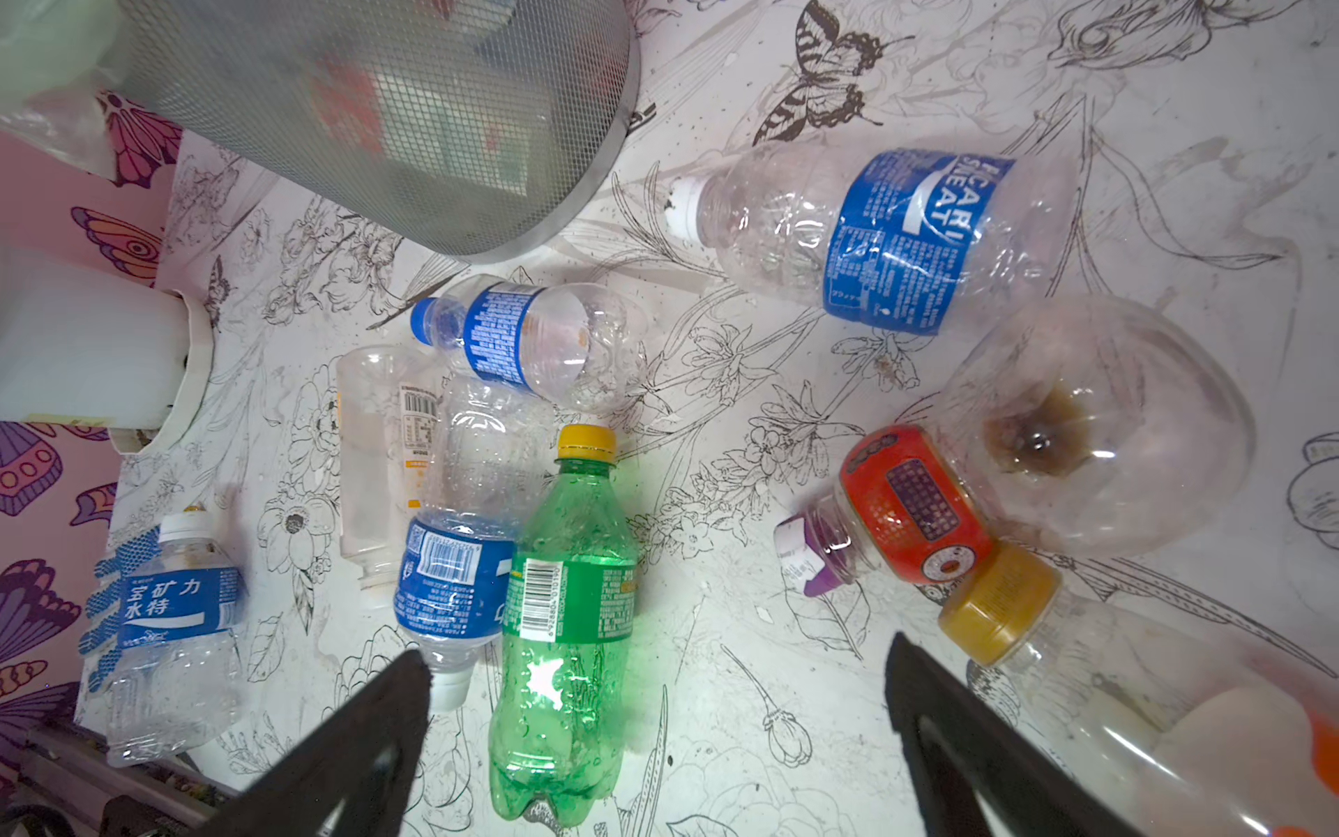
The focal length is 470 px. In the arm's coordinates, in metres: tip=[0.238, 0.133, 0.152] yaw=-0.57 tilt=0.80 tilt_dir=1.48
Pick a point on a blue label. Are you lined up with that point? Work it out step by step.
Blue label: pixel (918, 199)
Where the gripper would land if lowered straight down: (791, 593)
Gap right in the image ≈ 0.063 m
Gap up in the image ≈ 0.135 m
Image right, in the arm's axes = (cos(yaw), sin(yaw)) = (cos(-0.57), sin(-0.57)) = (0.842, -0.540)
Image up, in the arm's axes = (-sin(yaw), cos(yaw)) = (0.540, 0.842)
Move = gap right × image right + gap up × image up = 0.063 × (0.842, -0.540) + 0.135 × (0.540, 0.842) = (0.126, 0.080) m
Target = tip + move = (0.238, 0.133) + (0.126, 0.080) = (0.364, 0.213) m
Distance to move = √(0.126² + 0.080²) = 0.149 m
Lined up (within 0.02 m)? 0.149 ≥ 0.02, so no
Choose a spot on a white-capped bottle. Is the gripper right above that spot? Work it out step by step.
White-capped bottle: pixel (913, 239)
Where the gripper would land if lowered straight down: (791, 593)
Gap right in the image ≈ 0.061 m
Gap up in the image ≈ 0.122 m
Image right, in the arm's axes = (cos(yaw), sin(yaw)) = (cos(-0.57), sin(-0.57)) = (0.842, -0.540)
Image up, in the arm's axes = (-sin(yaw), cos(yaw)) = (0.540, 0.842)
Move = gap right × image right + gap up × image up = 0.061 × (0.842, -0.540) + 0.122 × (0.540, 0.842) = (0.117, 0.070) m
Target = tip + move = (0.238, 0.133) + (0.117, 0.070) = (0.355, 0.203) m
Distance to move = √(0.117² + 0.070²) = 0.136 m
Lined up (within 0.02 m)? 0.136 ≥ 0.02, so no
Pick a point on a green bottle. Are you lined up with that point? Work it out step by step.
Green bottle: pixel (555, 736)
Where the gripper would land if lowered straight down: (791, 593)
Gap right in the image ≈ -0.091 m
Gap up in the image ≈ -0.053 m
Image right, in the arm's axes = (cos(yaw), sin(yaw)) = (cos(-0.57), sin(-0.57)) = (0.842, -0.540)
Image up, in the arm's axes = (-sin(yaw), cos(yaw)) = (0.540, 0.842)
Move = gap right × image right + gap up × image up = -0.091 × (0.842, -0.540) + (-0.053) × (0.540, 0.842) = (-0.105, 0.005) m
Target = tip + move = (0.238, 0.133) + (-0.105, 0.005) = (0.133, 0.138) m
Distance to move = √((-0.105)² + 0.005²) = 0.105 m
Lined up (within 0.02 m)? 0.105 ≥ 0.02, so no
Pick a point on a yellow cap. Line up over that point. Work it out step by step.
Yellow cap: pixel (1001, 597)
Where the gripper would land if lowered straight down: (791, 593)
Gap right in the image ≈ 0.075 m
Gap up in the image ≈ 0.007 m
Image right, in the arm's axes = (cos(yaw), sin(yaw)) = (cos(-0.57), sin(-0.57)) = (0.842, -0.540)
Image up, in the arm's axes = (-sin(yaw), cos(yaw)) = (0.540, 0.842)
Move = gap right × image right + gap up × image up = 0.075 × (0.842, -0.540) + 0.007 × (0.540, 0.842) = (0.067, -0.035) m
Target = tip + move = (0.238, 0.133) + (0.067, -0.035) = (0.305, 0.098) m
Distance to move = √(0.067² + (-0.035)²) = 0.076 m
Lined up before the move (within 0.02 m)? 0.076 ≥ 0.02, so no
